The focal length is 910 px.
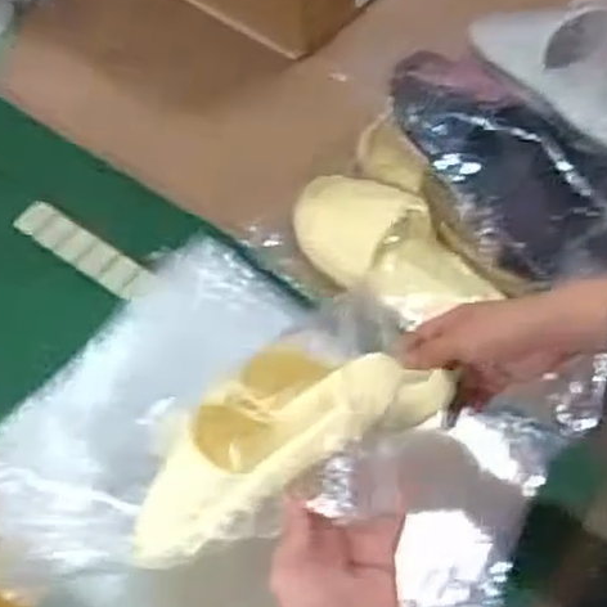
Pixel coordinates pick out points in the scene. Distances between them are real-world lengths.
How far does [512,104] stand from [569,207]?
0.358 ft

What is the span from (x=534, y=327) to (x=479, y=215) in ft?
0.697

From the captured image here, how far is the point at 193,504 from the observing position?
0.598 m

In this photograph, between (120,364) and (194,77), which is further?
(194,77)

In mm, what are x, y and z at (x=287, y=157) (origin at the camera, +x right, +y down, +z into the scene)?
(-18, -166, 1035)

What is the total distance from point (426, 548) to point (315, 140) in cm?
49.8

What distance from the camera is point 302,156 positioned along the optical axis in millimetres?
1032

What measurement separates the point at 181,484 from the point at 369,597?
150 mm

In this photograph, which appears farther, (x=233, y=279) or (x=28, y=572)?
(x=233, y=279)

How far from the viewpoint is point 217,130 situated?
3.407ft

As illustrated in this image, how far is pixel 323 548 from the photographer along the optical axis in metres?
0.558

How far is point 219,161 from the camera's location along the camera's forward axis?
104.2 cm

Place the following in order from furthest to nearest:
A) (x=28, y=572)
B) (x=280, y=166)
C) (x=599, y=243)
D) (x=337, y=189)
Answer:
(x=280, y=166) > (x=337, y=189) > (x=599, y=243) > (x=28, y=572)

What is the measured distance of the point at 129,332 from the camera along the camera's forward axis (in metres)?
0.832

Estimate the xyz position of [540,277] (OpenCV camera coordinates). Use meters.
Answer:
(0.209, -0.023, 0.795)

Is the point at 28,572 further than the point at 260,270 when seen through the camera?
No

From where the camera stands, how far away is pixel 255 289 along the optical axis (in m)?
0.841

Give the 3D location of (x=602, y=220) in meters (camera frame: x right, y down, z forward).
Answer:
(0.259, -0.072, 0.782)

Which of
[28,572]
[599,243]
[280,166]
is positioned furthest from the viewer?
[280,166]

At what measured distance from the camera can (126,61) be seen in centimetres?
104.3

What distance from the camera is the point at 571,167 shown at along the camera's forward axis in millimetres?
788

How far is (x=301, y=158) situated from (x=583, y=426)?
17.76 inches

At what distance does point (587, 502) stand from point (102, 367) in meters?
0.433
